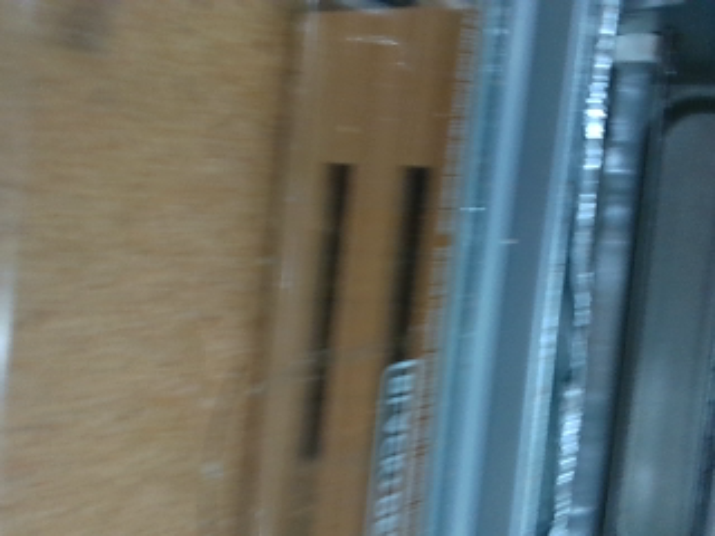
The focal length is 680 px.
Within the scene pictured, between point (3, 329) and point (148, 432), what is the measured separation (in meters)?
0.053

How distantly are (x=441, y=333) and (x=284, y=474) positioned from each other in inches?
2.93

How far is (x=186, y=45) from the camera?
0.168 metres

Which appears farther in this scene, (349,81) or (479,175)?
(349,81)

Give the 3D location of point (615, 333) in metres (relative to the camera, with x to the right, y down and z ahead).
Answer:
(0.106, 0.030, 0.295)

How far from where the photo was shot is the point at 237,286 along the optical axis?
0.653ft

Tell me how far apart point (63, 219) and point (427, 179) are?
3.68 inches

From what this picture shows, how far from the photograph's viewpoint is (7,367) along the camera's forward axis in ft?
0.446

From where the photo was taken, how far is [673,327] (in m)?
0.370

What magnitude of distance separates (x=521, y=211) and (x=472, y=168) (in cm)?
2.2

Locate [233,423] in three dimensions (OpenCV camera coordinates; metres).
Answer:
(-0.041, 0.048, 0.206)

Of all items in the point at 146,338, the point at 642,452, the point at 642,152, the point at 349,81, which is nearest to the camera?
the point at 146,338

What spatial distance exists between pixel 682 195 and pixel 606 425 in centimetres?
14.2

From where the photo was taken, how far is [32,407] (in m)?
0.142

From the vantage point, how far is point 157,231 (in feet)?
0.549

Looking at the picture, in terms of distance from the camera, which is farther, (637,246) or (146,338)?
(637,246)

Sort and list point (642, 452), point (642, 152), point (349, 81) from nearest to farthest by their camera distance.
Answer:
point (349, 81) → point (642, 152) → point (642, 452)

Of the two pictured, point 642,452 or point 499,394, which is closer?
point 499,394

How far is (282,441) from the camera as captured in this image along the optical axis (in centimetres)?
21.1

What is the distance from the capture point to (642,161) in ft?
0.928

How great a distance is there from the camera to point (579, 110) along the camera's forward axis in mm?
179

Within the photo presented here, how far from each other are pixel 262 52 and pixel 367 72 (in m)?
0.030

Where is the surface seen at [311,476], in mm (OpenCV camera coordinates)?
(-17, 64, 206)
